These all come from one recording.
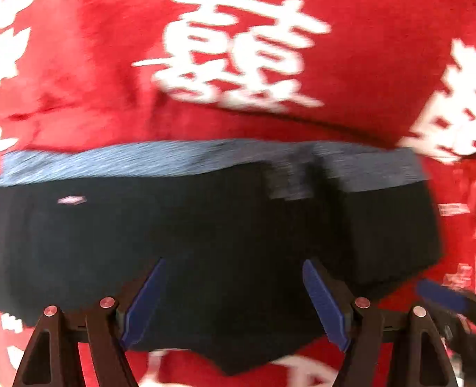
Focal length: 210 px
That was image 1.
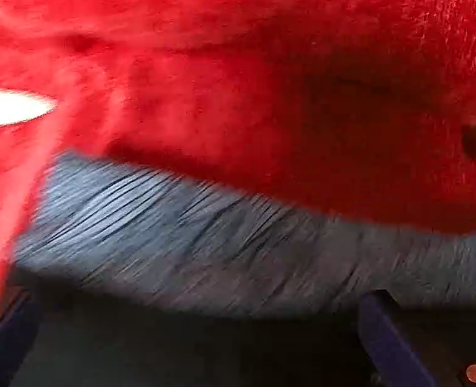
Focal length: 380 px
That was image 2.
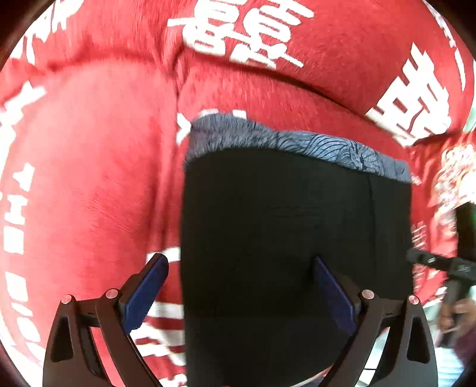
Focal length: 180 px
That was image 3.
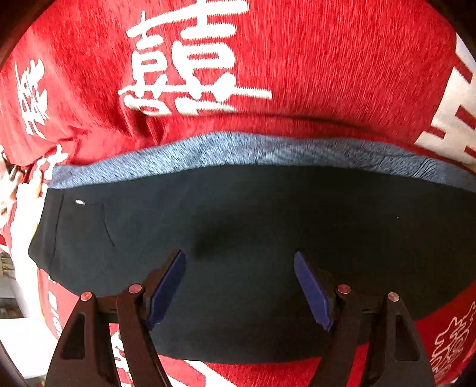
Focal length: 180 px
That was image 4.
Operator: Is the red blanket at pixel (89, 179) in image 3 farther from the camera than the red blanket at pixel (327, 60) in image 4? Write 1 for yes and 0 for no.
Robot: 1
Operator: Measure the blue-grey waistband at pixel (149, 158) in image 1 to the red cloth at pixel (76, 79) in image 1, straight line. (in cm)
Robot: 13.2 cm
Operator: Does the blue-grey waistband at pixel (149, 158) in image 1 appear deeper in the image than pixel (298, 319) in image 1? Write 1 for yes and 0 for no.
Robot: 1
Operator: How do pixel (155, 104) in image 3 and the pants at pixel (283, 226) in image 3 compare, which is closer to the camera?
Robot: the pants at pixel (283, 226) in image 3
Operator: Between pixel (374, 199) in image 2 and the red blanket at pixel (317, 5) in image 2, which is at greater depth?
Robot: pixel (374, 199) in image 2
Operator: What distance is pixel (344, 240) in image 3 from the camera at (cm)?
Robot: 13.4 cm
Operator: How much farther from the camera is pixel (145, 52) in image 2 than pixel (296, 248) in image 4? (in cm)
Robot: 3.0 cm
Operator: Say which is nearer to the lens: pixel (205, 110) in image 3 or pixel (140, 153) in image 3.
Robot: pixel (140, 153) in image 3
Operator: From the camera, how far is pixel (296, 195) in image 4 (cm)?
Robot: 13.8 cm
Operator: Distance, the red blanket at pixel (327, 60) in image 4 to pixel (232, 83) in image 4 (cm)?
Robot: 7.6 cm
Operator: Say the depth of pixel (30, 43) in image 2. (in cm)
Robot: 16.4 cm
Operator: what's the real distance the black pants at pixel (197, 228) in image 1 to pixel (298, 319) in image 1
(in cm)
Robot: 13.8 cm
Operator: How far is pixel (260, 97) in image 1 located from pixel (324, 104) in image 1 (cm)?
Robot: 8.0 cm
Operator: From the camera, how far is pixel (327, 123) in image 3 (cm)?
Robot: 22.6 cm
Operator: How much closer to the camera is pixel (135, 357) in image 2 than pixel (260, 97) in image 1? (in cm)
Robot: 11.7 cm
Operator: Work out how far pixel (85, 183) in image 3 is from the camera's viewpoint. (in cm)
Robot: 12.5 cm
